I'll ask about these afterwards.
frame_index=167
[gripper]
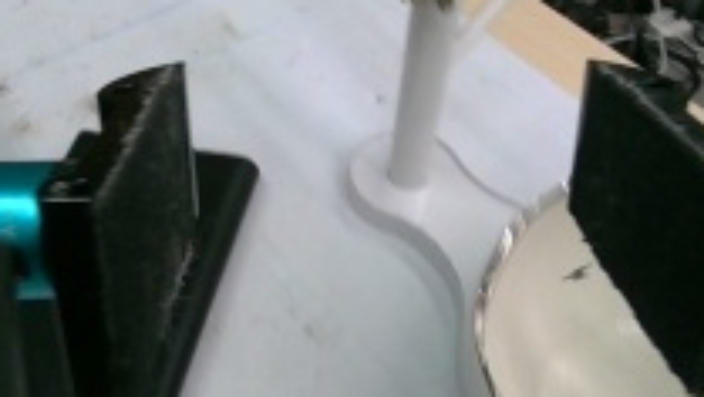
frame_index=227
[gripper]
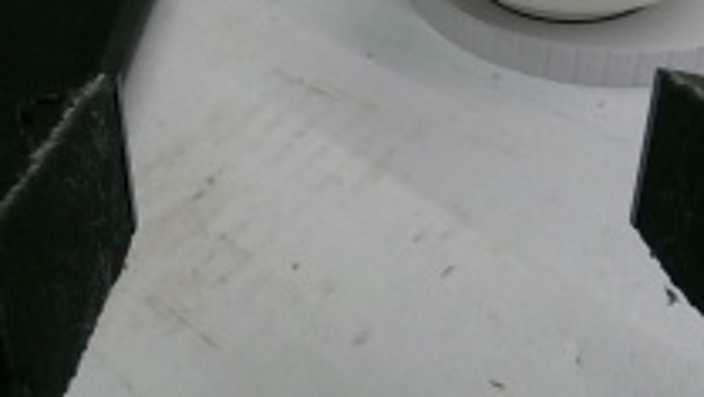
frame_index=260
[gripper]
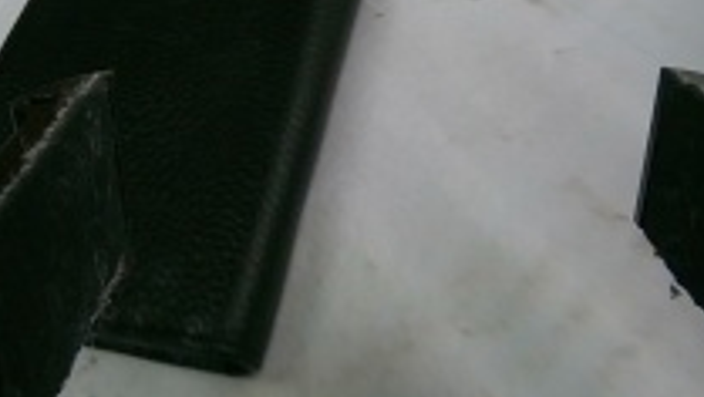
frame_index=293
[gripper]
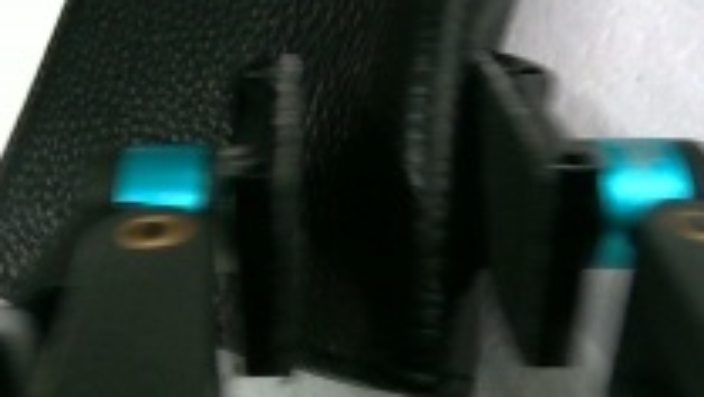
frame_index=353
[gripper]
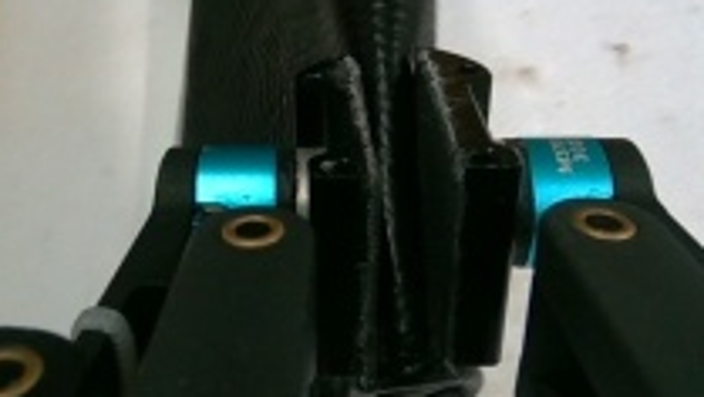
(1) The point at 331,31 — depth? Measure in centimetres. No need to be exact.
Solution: About 10 centimetres.
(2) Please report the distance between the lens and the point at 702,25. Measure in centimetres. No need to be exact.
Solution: About 34 centimetres.
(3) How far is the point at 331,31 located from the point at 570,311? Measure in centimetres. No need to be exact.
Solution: About 5 centimetres.
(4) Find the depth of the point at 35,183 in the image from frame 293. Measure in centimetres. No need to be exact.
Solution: About 12 centimetres.
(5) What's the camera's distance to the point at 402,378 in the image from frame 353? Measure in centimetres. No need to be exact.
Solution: About 10 centimetres.
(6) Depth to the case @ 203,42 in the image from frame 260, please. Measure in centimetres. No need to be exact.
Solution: About 18 centimetres.
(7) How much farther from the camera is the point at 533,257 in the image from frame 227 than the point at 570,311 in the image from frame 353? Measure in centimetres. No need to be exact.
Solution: 14 centimetres.
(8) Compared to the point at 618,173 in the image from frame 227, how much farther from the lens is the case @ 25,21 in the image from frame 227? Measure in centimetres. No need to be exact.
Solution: About 6 centimetres.
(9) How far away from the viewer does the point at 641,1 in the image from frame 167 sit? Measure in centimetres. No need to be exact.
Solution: About 154 centimetres.
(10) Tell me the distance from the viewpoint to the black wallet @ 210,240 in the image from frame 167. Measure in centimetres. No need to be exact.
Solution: About 33 centimetres.
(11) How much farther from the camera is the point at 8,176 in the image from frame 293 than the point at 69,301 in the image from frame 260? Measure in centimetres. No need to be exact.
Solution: 3 centimetres.
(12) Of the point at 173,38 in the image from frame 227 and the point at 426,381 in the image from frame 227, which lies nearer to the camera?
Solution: The point at 426,381 in the image from frame 227.
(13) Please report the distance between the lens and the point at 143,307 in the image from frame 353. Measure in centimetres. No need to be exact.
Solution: About 8 centimetres.
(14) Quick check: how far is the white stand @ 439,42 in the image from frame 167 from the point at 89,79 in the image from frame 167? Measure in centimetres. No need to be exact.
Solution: About 22 centimetres.
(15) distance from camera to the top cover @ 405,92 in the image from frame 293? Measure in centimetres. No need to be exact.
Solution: About 10 centimetres.
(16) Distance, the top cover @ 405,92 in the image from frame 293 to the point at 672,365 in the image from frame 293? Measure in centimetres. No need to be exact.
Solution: About 5 centimetres.
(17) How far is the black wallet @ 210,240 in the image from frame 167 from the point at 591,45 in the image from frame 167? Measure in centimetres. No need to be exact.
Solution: About 29 centimetres.
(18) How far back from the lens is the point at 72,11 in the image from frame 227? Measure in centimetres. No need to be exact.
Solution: About 29 centimetres.
